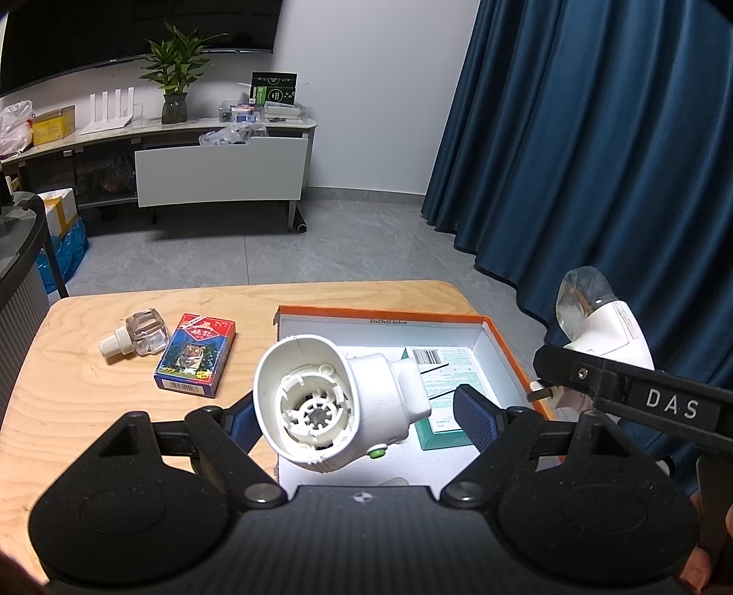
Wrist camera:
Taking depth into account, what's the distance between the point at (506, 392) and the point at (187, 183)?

112.0 cm

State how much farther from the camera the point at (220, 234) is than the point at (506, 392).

91.9 cm

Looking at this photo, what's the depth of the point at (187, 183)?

97.8 cm

